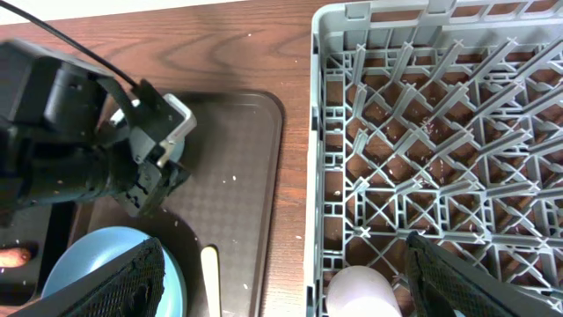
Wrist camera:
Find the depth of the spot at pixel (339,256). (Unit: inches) 14.1
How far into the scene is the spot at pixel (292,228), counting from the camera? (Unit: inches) 15.3
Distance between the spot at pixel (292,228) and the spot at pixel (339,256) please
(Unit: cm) 7.1
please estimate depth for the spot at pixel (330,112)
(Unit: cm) 40.8
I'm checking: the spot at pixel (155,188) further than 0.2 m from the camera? Yep.
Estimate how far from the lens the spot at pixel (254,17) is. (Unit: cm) 48.6
